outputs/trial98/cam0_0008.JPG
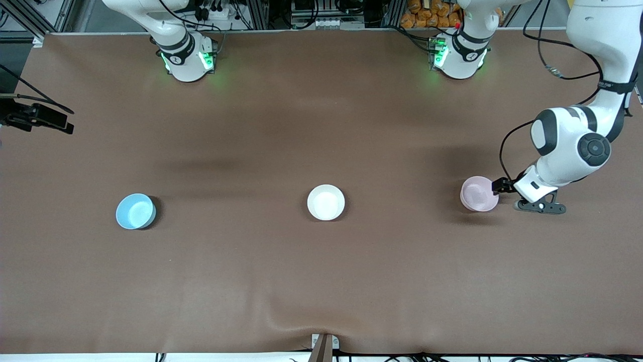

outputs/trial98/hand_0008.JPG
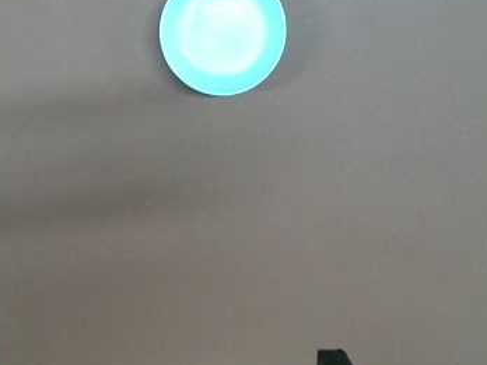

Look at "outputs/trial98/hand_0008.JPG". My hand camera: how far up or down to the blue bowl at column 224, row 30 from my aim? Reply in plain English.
The gripper's vertical error to the blue bowl at column 224, row 30, expressed in its own frame, is 0.148 meters up.
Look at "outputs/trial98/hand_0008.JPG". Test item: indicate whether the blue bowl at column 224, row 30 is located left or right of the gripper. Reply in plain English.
With respect to the fingers, the blue bowl at column 224, row 30 is located on the right.
